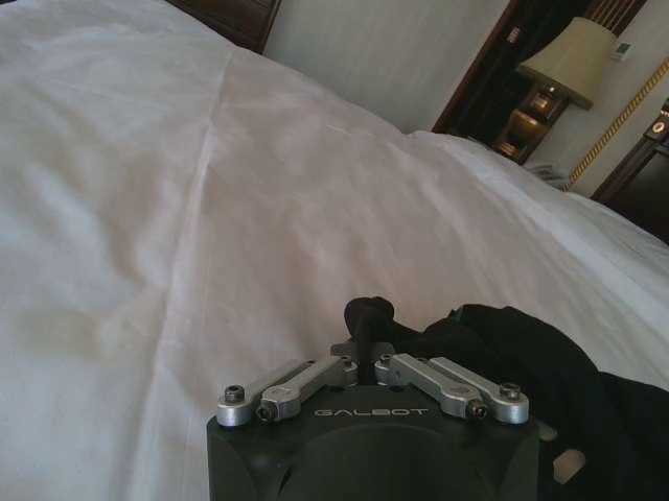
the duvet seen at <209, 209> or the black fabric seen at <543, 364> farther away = duvet
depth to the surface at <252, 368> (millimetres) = 224
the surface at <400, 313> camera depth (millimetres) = 364
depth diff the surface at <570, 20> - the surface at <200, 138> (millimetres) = 2536
